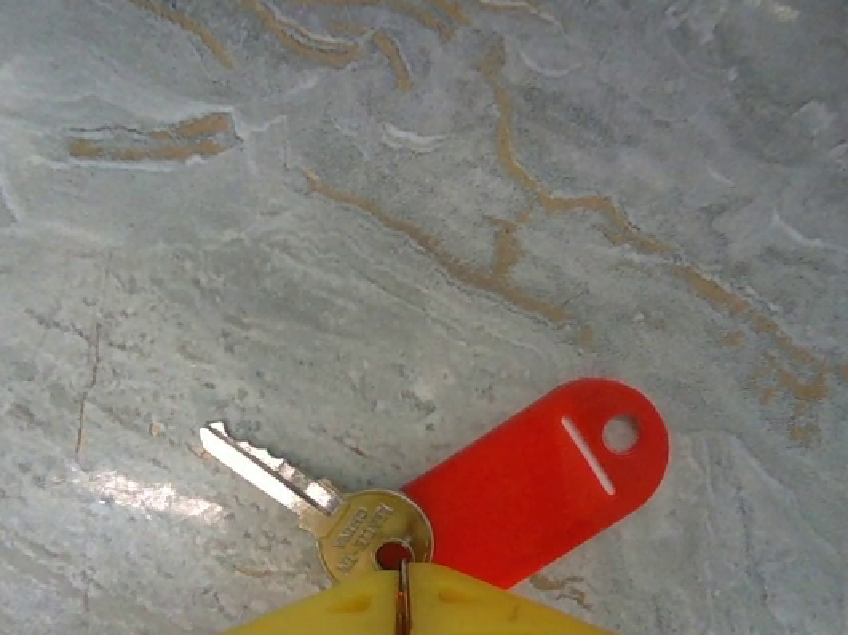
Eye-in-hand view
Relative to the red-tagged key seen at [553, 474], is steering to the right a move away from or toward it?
toward

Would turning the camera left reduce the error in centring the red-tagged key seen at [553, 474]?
no

